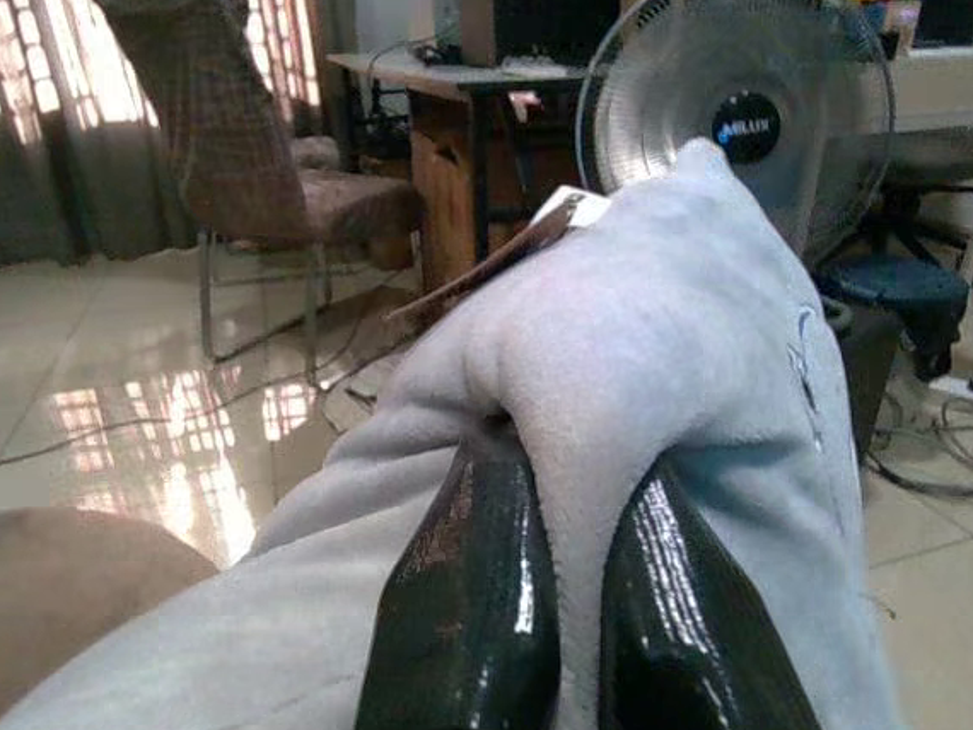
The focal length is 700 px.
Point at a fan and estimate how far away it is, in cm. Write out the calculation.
Position in the image: (750, 55)
Opposite edges: (600, 47), (889, 145)
Size in pixels = √((889 - 600)² + (145 - 47)²) = 305 px
Real size ≈ 43.2 cm
Distance = focal length × real size / size in pixels = 700 × 43.2 / 305 = 99.1 cm
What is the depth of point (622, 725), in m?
0.061
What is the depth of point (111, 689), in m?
0.083
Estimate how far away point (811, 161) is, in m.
0.964
